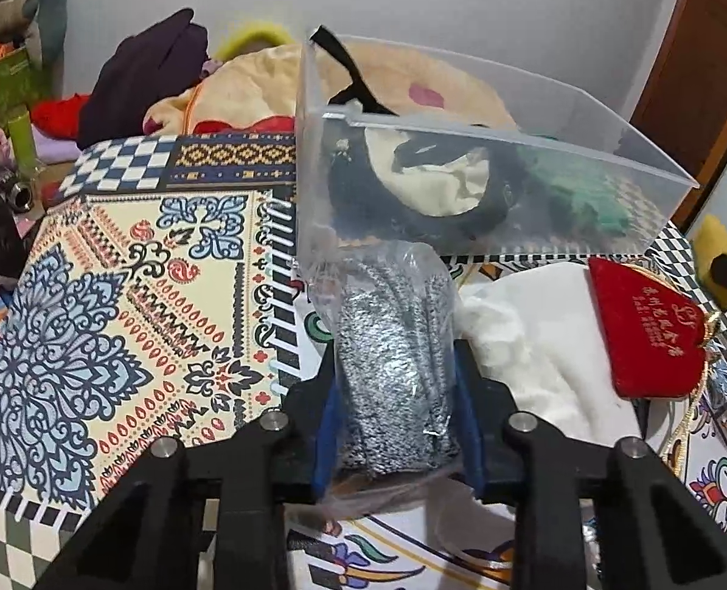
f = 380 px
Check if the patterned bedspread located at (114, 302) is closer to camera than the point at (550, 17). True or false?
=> True
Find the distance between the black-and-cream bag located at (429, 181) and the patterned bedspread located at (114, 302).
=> My estimate is 14.9 cm.
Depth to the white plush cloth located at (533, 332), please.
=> Depth: 13.4 cm.
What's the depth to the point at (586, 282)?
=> Close to 15.3 cm.
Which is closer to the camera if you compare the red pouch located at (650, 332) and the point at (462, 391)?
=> Pretty sure it's the point at (462, 391).
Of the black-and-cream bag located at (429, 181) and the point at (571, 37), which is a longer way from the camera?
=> The point at (571, 37) lies farther out.
